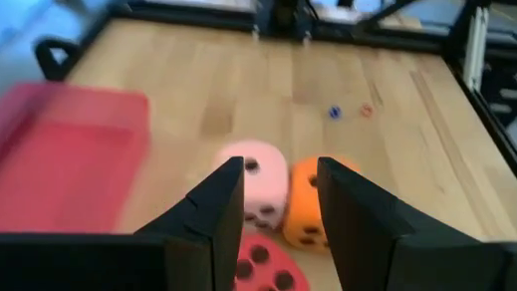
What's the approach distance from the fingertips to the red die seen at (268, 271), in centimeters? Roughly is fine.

About 11 cm, forward only.

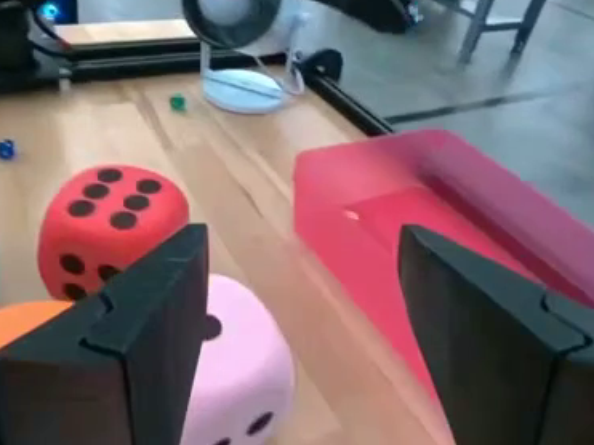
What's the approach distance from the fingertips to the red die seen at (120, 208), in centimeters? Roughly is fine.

About 20 cm, forward only.

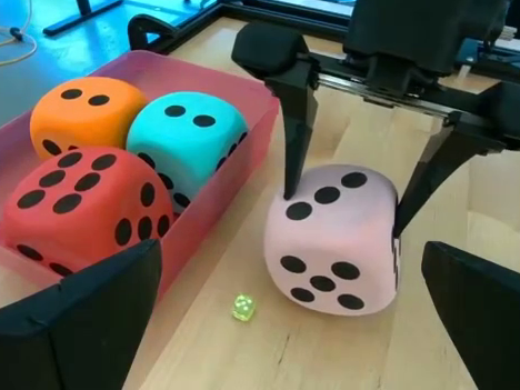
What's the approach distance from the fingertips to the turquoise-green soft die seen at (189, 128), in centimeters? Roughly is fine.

About 18 cm, forward only.

